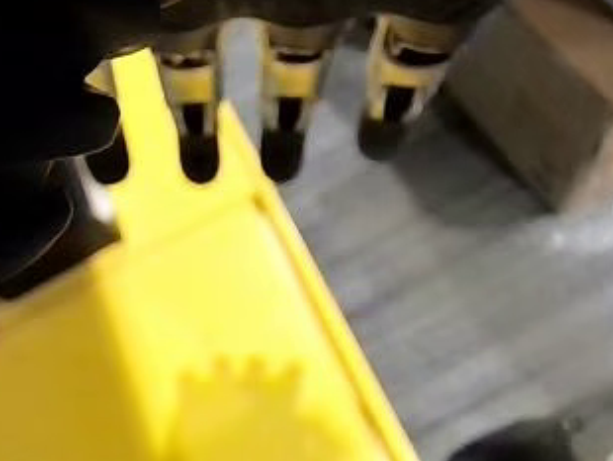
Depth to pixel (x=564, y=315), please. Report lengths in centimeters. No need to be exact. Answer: 57 cm
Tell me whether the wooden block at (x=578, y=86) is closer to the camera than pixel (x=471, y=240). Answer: Yes
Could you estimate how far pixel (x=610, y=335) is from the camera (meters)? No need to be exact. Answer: 0.56 m
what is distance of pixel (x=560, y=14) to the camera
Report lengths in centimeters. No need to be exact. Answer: 47 cm
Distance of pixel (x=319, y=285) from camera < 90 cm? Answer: Yes
